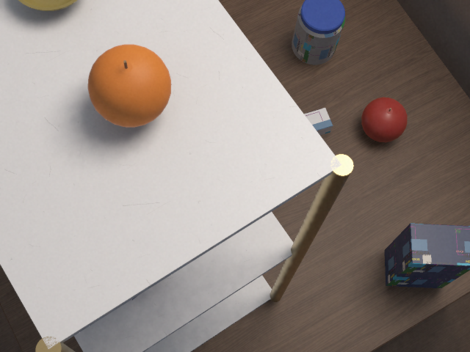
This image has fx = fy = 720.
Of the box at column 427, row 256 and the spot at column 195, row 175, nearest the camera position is the spot at column 195, row 175.
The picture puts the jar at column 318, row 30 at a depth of 1.29 metres.
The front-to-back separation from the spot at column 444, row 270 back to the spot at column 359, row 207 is 0.17 metres.
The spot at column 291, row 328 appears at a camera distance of 1.23 metres.
